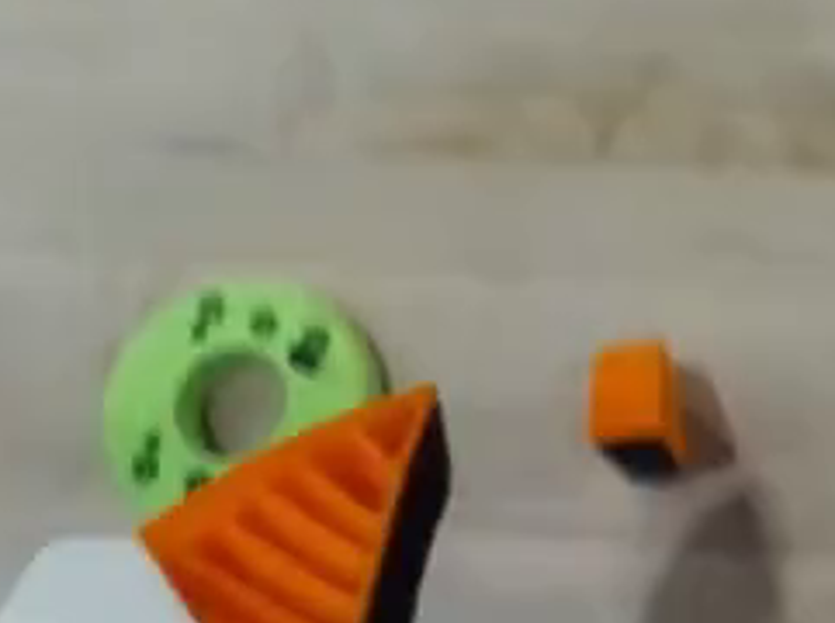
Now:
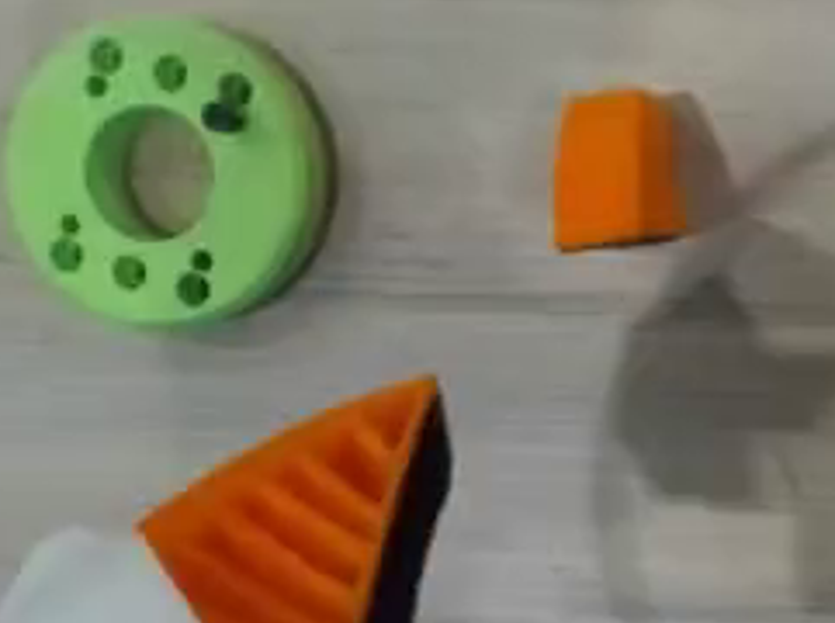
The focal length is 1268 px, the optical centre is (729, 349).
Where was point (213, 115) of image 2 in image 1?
[295, 357]
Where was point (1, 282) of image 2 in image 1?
[82, 493]
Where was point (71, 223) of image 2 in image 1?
[153, 442]
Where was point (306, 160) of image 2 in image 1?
[372, 400]
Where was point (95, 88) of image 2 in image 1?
[196, 334]
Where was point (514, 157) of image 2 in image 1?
[548, 410]
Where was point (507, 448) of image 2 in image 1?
out of view
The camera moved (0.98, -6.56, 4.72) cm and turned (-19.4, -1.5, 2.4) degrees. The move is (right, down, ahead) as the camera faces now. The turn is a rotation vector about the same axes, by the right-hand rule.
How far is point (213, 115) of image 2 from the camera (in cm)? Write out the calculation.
Same point in image 1: (295, 357)
Lens distortion: small
Corrected for the turn = (295, 357) rotated by (19.4, 1.5, -2.4) degrees = (301, -67)
Shift in y = -67 - 115 = -182 px
Pixels from centre = -67 - 349 = -416 px
Depth = (focal length * move down - pixels from centre * move ahead) / shift = (1268 * (-6.56) - (-416) * 4.72) / (-182) = (-8318.08 - (-1963.52)) / (-182) = -6354.56 / (-182) = 34.9 cm
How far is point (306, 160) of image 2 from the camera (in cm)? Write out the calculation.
Same point in image 1: (372, 400)
Lens distortion: small
Corrected for the turn = (372, 400) rotated by (19.4, 1.5, -2.4) degrees = (387, -24)
Shift in y = -24 - 160 = -184 px
Pixels from centre = -24 - 349 = -373 px
Depth = (focal length * move down - pixels from centre * move ahead) / shift = (1268 * (-6.56) - (-373) * 4.72) / (-184) = (-8318.08 - (-1760.56)) / (-184) = -6557.52 / (-184) = 35.6 cm
